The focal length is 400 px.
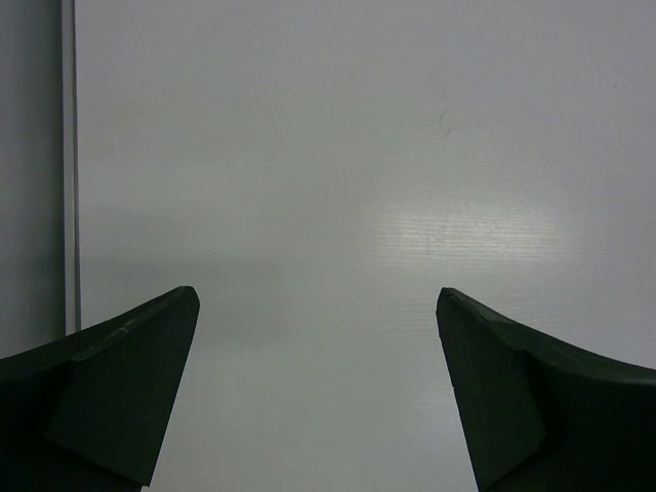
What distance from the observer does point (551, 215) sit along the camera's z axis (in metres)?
0.393

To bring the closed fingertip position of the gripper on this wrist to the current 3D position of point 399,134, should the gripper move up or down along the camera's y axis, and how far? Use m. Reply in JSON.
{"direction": "up", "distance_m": 0.129}

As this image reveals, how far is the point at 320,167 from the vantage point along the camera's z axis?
38.4cm

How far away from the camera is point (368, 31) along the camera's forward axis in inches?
15.07

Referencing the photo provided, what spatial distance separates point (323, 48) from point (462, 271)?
0.253 m

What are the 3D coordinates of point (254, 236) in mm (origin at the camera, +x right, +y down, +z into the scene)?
(-73, -15, 383)

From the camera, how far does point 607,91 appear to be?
39.2 cm

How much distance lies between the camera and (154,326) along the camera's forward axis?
11.7cm

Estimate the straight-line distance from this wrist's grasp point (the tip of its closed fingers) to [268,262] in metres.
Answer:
0.241

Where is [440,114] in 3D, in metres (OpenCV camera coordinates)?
(0.106, -0.133, 0.387)

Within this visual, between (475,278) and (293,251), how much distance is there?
17.9 cm

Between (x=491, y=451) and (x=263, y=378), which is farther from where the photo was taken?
(x=263, y=378)

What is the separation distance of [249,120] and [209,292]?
6.64 inches

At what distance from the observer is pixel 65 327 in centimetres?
38.9

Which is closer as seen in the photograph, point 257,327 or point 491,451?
point 491,451

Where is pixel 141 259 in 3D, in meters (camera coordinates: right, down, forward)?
(-0.180, 0.008, 0.380)

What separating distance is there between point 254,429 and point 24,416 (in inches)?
13.87

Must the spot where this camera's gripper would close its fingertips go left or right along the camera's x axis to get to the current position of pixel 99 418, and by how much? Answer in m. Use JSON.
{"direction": "left", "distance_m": 0.046}

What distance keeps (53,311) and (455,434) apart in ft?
1.360

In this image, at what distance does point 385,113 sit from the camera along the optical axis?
38.5cm

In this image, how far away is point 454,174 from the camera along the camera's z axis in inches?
15.30

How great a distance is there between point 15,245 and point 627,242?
24.02 inches

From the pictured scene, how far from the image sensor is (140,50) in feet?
1.233

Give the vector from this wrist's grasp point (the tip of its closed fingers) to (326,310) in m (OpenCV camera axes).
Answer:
(0.002, 0.040, 0.238)
